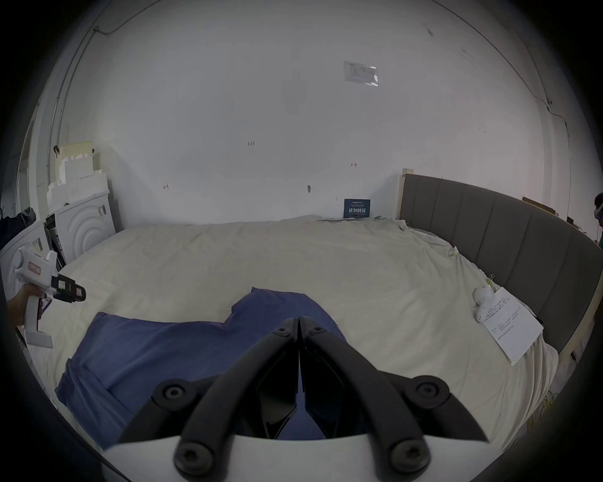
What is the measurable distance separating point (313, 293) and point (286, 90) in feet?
3.574

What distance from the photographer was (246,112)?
0.843 meters

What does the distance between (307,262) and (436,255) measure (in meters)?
0.478

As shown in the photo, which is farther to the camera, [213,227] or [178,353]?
[213,227]

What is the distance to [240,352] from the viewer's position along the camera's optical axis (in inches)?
10.66

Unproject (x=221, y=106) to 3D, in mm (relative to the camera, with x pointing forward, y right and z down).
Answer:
(808, -490, -819)

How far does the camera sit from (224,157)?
0.941 meters

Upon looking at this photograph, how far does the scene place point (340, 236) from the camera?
778mm

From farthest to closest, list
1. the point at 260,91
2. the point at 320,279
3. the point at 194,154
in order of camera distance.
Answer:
the point at 194,154
the point at 260,91
the point at 320,279

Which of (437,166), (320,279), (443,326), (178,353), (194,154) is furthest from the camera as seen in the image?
(437,166)

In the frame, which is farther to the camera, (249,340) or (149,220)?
(149,220)

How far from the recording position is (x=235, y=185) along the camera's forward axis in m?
1.012

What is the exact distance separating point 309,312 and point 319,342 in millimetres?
298

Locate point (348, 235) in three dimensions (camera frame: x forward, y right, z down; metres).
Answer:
(0.774, 0.206, -0.025)

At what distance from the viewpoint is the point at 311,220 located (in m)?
1.023

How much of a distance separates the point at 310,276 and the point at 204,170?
0.957 meters

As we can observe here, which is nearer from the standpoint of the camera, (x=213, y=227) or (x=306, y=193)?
(x=213, y=227)

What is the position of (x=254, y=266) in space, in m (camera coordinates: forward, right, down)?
(0.549, -0.149, 0.079)

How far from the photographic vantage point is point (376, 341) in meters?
0.296

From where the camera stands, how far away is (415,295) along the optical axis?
1.289 feet

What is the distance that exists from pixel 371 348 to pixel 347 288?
0.595ft

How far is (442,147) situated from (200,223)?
1844 millimetres

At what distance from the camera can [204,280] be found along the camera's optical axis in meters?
0.464
